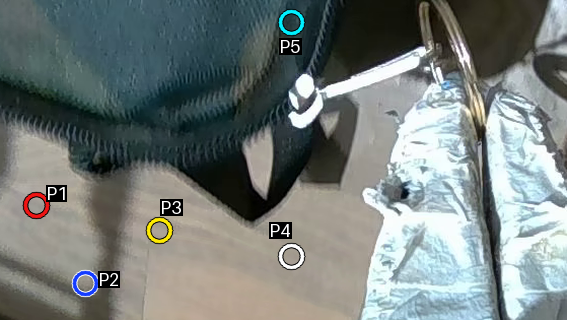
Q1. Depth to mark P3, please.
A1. ~39.3cm

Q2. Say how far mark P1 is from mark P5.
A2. ~32.2cm

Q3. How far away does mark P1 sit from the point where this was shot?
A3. ~43.0cm

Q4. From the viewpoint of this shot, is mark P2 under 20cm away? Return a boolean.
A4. False

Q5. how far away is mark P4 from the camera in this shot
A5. ~35.9cm

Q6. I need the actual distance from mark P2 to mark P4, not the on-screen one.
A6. ~14.5cm

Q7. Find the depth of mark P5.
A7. ~14.9cm

